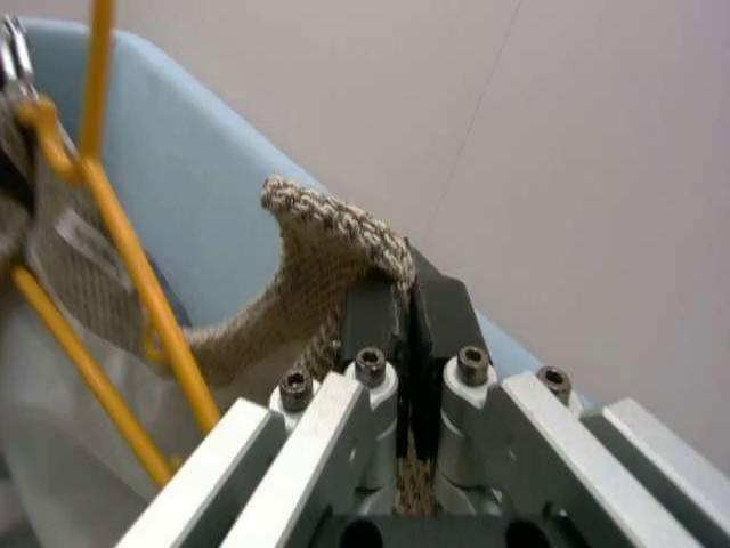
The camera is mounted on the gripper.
- How far does the point at (x=285, y=91) lie from the point of view of this shot? In inches, please. Number only.
= 37.2
- distance from camera to the point at (x=267, y=233)? In inches, please. Number only.
= 32.1
- i need the depth for the point at (x=423, y=150)
In inches, please. Number only.
= 29.6
- Estimate the camera's range to the point at (x=562, y=130). In inches, please. Number only.
= 24.3
